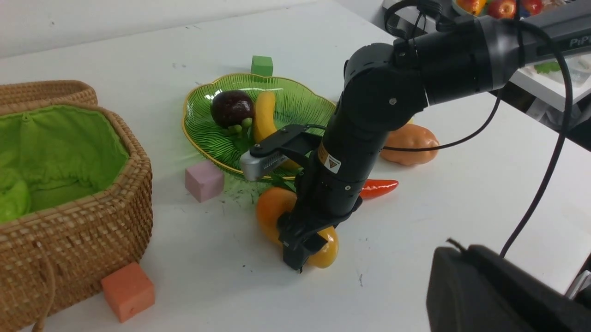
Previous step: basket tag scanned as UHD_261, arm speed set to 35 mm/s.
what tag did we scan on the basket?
The basket tag was scanned as UHD_261.
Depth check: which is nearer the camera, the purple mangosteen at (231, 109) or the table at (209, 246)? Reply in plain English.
The table is the nearer one.
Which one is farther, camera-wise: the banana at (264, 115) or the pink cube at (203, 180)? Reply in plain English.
The banana.
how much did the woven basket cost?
can't tell from the photo
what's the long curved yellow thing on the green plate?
a banana
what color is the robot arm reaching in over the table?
It's black.
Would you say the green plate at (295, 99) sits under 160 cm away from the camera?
Yes.
